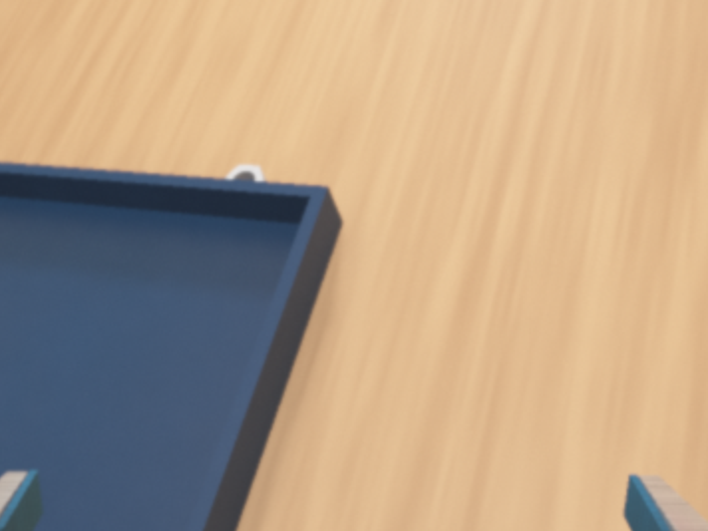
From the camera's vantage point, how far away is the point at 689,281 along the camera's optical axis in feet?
0.780

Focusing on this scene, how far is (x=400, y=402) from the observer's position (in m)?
0.238

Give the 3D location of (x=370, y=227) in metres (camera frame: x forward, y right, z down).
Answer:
(0.274, 0.005, -0.011)

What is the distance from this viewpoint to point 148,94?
13.17 inches

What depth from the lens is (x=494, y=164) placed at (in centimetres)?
27.6

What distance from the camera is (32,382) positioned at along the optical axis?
0.269m

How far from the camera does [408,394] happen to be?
0.239 meters

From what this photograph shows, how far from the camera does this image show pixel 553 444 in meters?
0.221

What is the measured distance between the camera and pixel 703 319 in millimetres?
231

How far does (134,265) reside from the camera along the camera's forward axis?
0.935ft
